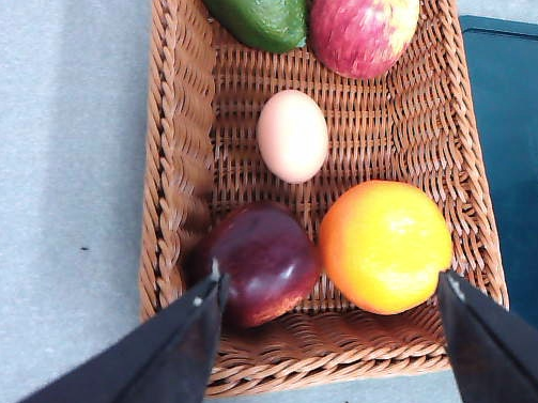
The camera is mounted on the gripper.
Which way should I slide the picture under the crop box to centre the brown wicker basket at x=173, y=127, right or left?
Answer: right
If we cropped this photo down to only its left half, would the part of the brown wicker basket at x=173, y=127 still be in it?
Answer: yes
